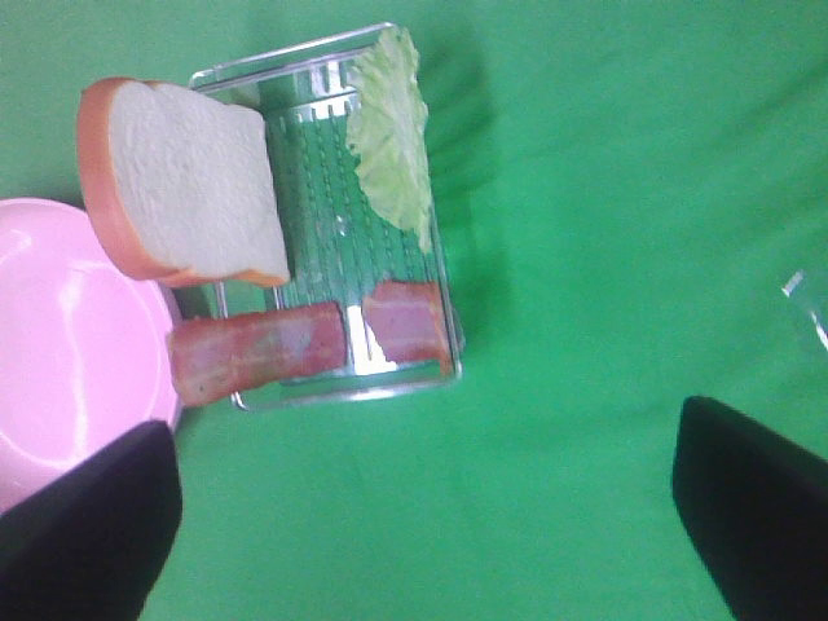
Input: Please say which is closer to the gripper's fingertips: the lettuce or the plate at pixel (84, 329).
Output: the lettuce
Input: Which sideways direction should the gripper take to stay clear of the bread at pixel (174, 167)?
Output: right
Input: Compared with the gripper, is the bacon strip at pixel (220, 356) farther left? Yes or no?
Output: yes
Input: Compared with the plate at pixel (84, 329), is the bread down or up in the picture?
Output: up
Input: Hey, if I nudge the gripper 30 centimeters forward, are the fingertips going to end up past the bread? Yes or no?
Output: yes
